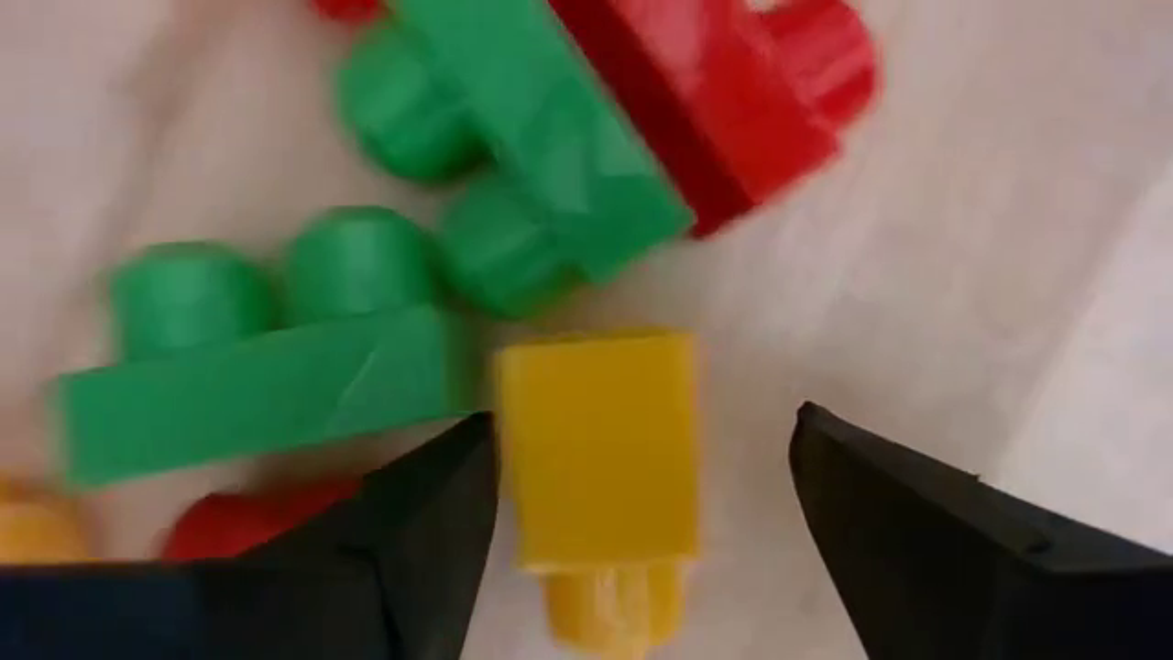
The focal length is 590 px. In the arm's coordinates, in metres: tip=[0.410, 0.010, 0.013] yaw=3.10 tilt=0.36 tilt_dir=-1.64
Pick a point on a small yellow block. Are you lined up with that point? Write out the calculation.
Small yellow block: pixel (594, 450)
Where the gripper would land: (646, 433)
Gap right in the image ≈ -0.010 m
Gap up in the image ≈ 0.000 m
Image right, in the arm's axes = (cos(yaw), sin(yaw)) = (cos(3.10), sin(3.10)) = (-0.999, 0.042)
Image up, in the arm's axes = (-sin(yaw), cos(yaw)) = (-0.042, -0.999)
Move = gap right × image right + gap up × image up = -0.010 × (-0.999, 0.042) + 0.000 × (-0.042, -0.999) = (0.010, 0.000) m
Goal = tip + move = (0.410, 0.010) + (0.010, 0.000) = (0.420, 0.010) m
Distance to move = √(0.010² + 0.000²) = 0.010 m
Lined up (within 0.02 m)? 0.010 < 0.02, so yes
